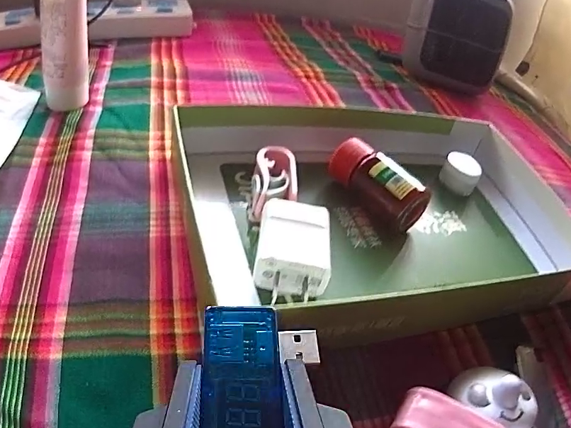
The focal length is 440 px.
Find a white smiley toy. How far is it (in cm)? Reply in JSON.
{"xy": [496, 399], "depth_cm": 14.7}
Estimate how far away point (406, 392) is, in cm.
17.0
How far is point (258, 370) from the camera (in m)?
0.118
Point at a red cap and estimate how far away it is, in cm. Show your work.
Location: (348, 159)
Edges: (332, 177), (363, 140)
Span in pixels = √((363 − 332)² + (177 − 140)²) = 48 px
Real span ≈ 2.8 cm
Distance from the camera = focal length × real span / span in pixels = 440 × 2.8 / 48 = 25.7 cm
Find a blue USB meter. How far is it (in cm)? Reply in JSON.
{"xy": [242, 395], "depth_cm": 11.5}
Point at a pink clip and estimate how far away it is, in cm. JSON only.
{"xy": [273, 176], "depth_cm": 24.0}
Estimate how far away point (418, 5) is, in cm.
37.4
